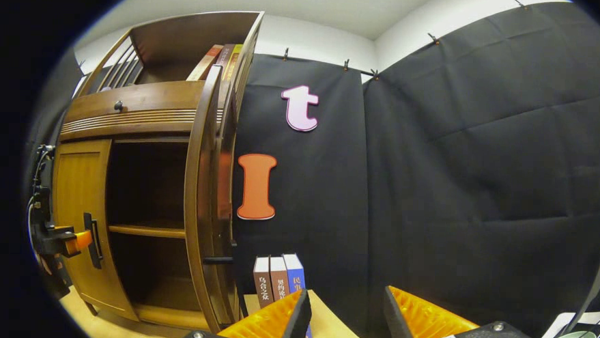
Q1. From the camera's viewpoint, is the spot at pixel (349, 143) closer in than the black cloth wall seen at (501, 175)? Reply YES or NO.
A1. NO.

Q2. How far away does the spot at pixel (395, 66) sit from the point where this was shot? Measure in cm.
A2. About 110.2 centimeters.

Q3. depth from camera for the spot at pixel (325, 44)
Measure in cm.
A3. That's 200.8 centimeters.

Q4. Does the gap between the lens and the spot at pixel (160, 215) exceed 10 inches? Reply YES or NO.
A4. YES.

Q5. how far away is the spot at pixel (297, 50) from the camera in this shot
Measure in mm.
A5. Maybe 1885 millimeters.

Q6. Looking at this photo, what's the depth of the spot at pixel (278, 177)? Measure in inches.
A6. It's about 40.2 inches away.

